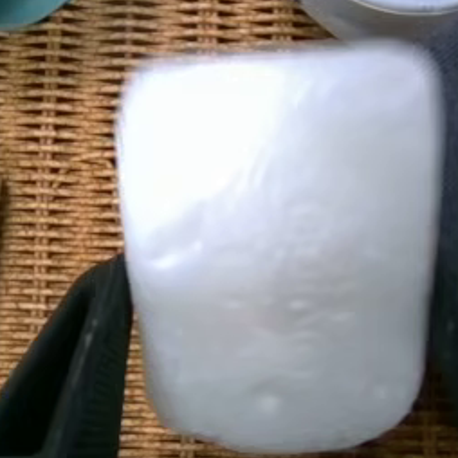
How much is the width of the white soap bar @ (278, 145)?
Approximately 5.3 cm.
